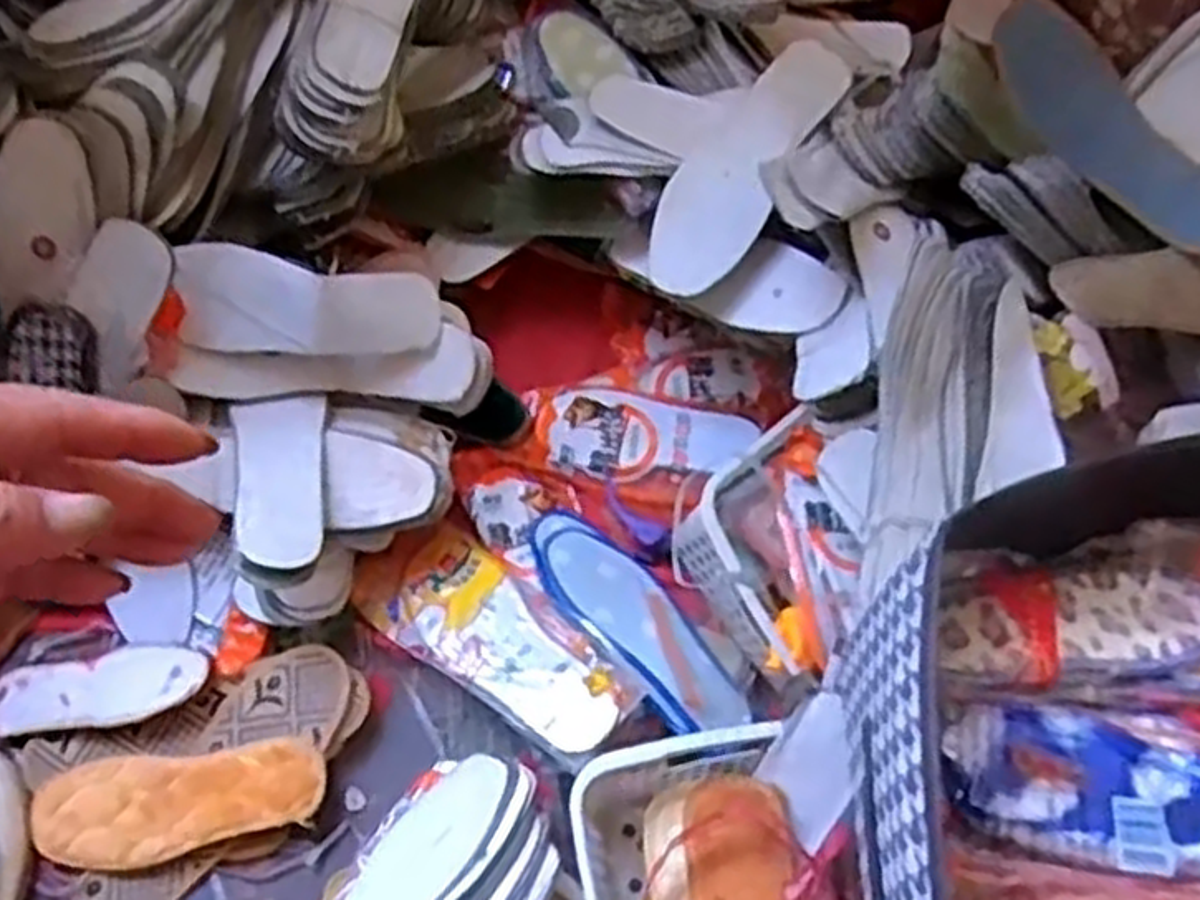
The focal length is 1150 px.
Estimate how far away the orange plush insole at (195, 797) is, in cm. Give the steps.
Edge pixels: (29, 825), (325, 789)
Real size: about 19.0 cm
Apparent size = sqrt((325 - 29)^2 + (825 - 789)^2) = 298 px
Distance = focal length * real size / apparent size = 1150 * 19.0 / 298 = 73.3 cm
